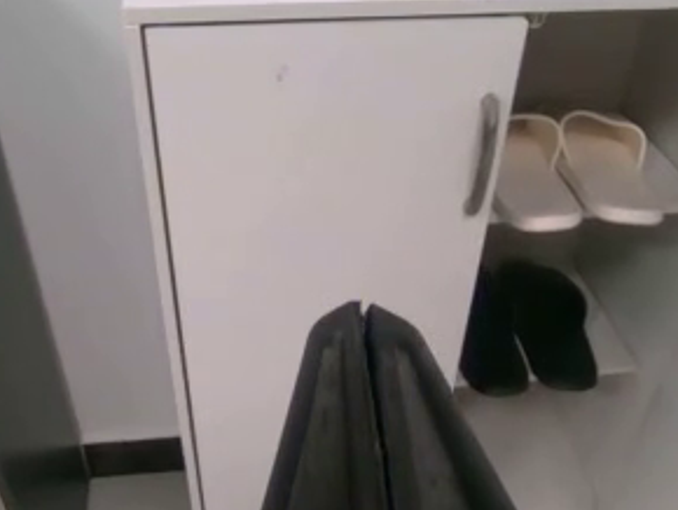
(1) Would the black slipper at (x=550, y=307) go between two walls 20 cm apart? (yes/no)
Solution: Yes
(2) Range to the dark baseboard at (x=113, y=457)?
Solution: 117.2 cm
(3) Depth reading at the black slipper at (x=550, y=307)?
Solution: 89.1 cm
